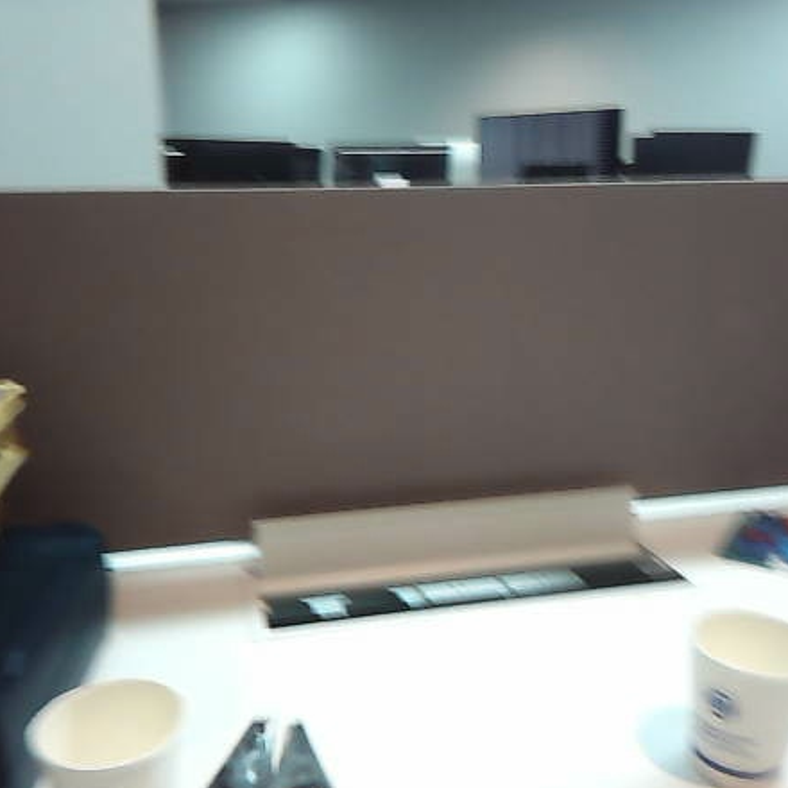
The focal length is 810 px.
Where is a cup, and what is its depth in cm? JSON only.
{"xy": [106, 740], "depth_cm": 43.4}
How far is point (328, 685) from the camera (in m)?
0.580
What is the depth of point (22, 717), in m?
0.453
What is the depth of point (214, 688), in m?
0.578
